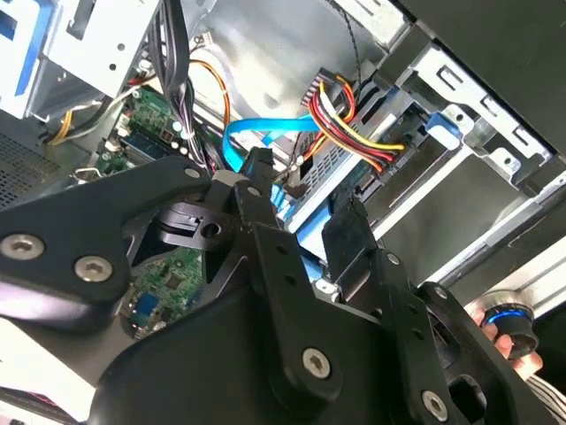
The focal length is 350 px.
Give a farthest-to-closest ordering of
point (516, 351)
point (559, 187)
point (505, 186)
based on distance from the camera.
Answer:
point (516, 351) > point (505, 186) > point (559, 187)

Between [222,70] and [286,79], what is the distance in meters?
0.057

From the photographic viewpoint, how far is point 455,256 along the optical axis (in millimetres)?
194

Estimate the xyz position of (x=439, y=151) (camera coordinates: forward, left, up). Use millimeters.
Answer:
(179, -81, 30)

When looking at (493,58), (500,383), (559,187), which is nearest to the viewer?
(500,383)

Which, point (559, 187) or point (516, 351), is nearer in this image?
point (559, 187)

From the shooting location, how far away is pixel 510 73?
0.454 ft

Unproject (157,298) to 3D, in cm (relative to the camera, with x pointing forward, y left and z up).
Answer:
(43.2, 15.2, -10.8)

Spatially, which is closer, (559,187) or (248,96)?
(559,187)

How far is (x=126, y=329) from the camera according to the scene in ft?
0.221

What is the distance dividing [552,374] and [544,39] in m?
0.750

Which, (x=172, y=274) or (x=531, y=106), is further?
(x=172, y=274)

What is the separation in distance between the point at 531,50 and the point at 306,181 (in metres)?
0.141

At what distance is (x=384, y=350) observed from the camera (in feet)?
0.265

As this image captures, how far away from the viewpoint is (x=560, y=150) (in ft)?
0.502

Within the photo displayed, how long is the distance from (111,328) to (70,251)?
1.6 centimetres

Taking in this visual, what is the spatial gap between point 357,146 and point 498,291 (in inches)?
14.11

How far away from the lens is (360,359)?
0.248 feet

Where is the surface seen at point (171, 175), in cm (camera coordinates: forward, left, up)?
(10.0, 3.1, 1.0)

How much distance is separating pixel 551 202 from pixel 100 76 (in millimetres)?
222

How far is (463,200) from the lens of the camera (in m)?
0.243

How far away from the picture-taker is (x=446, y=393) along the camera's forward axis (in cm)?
7.0

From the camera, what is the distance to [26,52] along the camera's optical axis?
0.480ft
